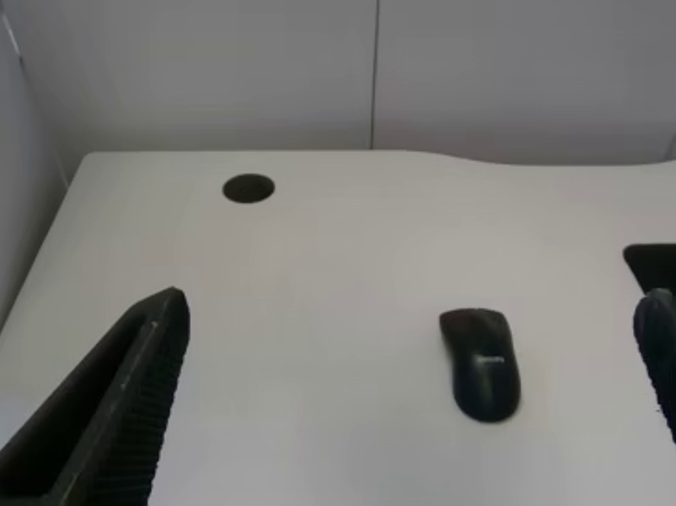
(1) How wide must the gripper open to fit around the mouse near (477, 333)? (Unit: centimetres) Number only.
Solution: 4.9
